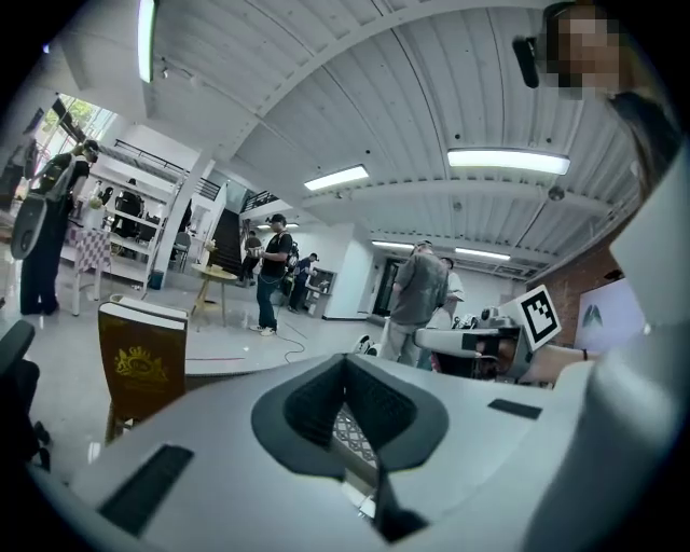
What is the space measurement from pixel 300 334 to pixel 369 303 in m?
3.218

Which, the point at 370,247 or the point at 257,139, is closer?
the point at 257,139

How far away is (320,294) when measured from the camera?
4126mm

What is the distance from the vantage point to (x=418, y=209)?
2.925 m

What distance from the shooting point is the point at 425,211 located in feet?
9.585

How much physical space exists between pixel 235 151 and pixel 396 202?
3.100 meters

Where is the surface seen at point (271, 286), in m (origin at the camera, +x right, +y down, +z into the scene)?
(-0.932, 0.153, 2.009)

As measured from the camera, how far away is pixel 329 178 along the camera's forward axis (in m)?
2.149

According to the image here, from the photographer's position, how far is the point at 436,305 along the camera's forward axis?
4.203ft

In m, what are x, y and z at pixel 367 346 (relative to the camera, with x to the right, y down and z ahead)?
(0.339, 1.015, 2.158)

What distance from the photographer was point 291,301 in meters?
4.098

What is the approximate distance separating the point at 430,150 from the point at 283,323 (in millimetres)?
3532

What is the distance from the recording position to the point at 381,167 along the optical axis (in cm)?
216.9

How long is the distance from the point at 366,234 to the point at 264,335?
12.495ft

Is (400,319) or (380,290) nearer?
(400,319)

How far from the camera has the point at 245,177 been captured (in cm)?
283.7

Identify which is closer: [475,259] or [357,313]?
[475,259]
